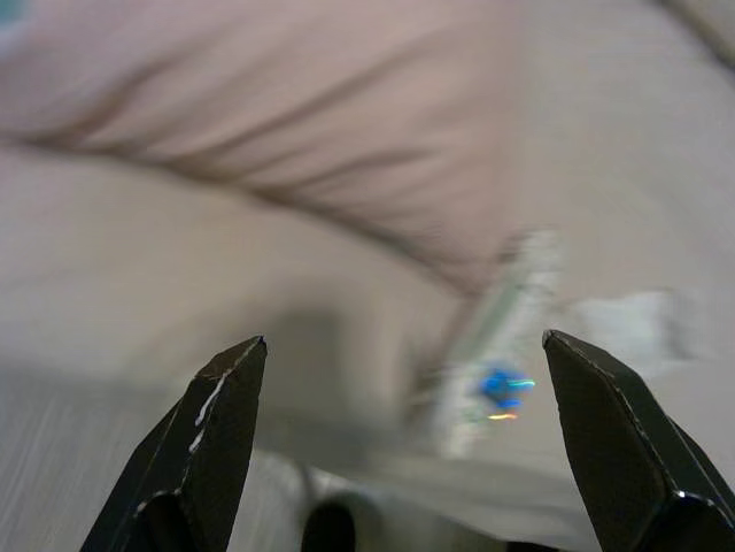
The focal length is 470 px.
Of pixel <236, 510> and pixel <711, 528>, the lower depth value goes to pixel <711, 528>.
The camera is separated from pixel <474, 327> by 25.4 centimeters.
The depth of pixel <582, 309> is 26.7 centimeters.
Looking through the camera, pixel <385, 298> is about 25.3 centimeters away.
